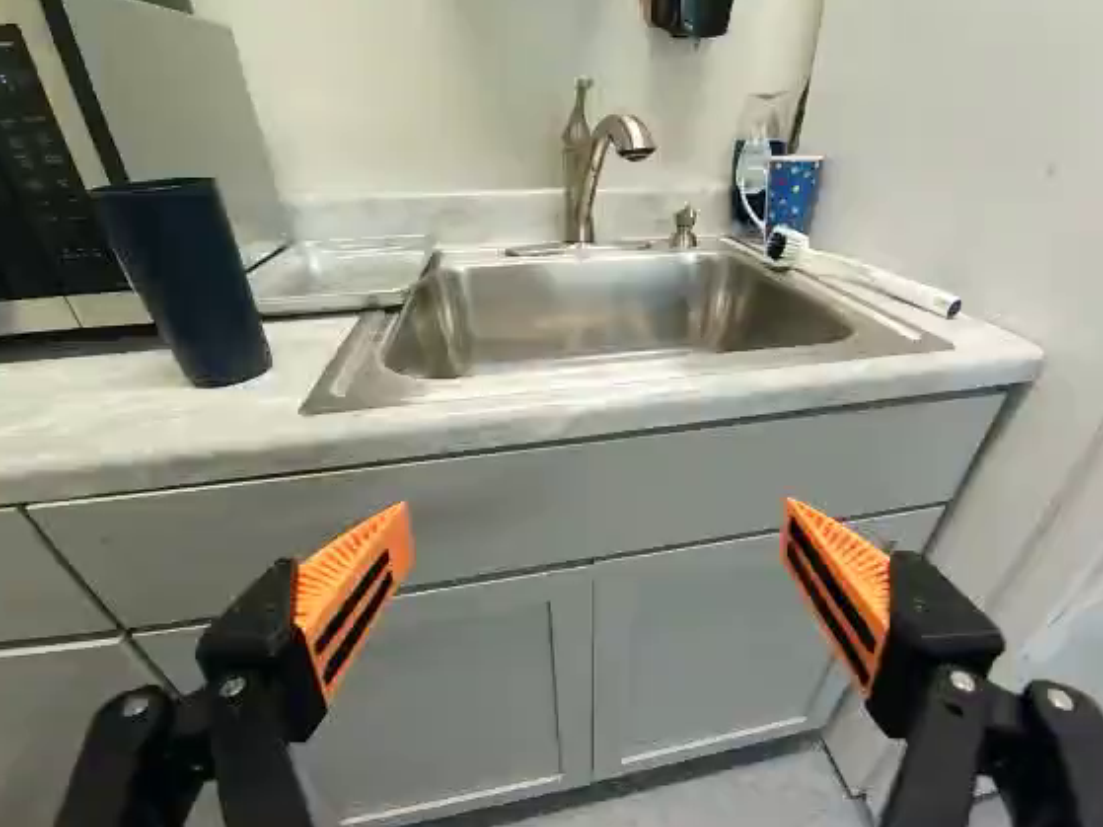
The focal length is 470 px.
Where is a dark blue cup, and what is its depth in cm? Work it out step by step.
Position in the image: (168, 227)
Edge pixels: (150, 181), (218, 385)
Size in pixels = sqrt((218 - 150)**2 + (385 - 181)**2) = 215 px
Real size ~ 16.9 cm
Distance = focal length * real size / size in pixels = 470 * 16.9 / 215 = 36.9 cm
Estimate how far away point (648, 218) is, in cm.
91.2
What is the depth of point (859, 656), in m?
0.13
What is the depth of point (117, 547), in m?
0.39
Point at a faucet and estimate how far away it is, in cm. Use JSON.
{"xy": [624, 133], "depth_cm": 59.6}
